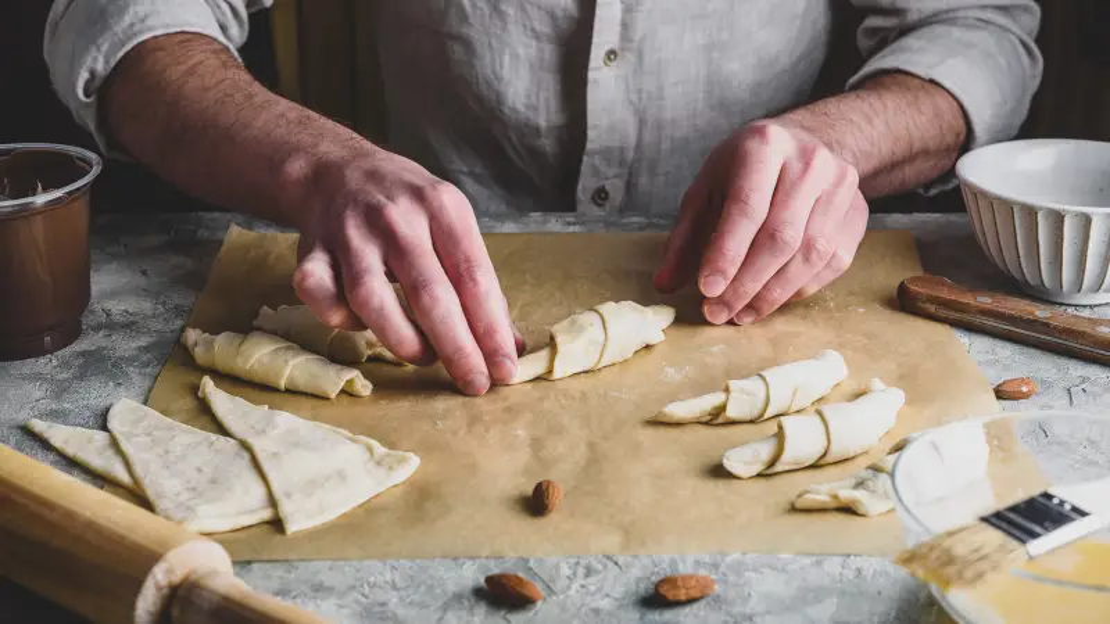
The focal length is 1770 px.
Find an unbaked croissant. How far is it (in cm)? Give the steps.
Location: (762, 393)
Edges: (651, 419), (847, 369)
Size in the image = sqrt((847 - 651)**2 + (419 - 369)**2) = 202 px
True size ~ 9.7 cm
Depth = focal length * true size / size in the image = 1770 * 9.7 / 202 = 85.0 cm
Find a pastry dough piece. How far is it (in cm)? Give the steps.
Location: (308, 461)
Edges: (200, 394), (380, 491)
Size in the image = sqrt((380 - 200)**2 + (491 - 394)**2) = 204 px
True size ~ 9.3 cm
Depth = focal length * true size / size in the image = 1770 * 9.3 / 204 = 80.7 cm
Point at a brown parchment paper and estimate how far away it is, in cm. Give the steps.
Location: (593, 415)
Edges: (156, 408), (988, 394)
Size in the image = sqrt((988 - 156)**2 + (408 - 394)**2) = 832 px
True size ~ 40.3 cm
Depth = focal length * true size / size in the image = 1770 * 40.3 / 832 = 85.7 cm
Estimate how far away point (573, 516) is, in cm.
77.8
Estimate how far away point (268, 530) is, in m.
0.773
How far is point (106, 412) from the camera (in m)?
0.862
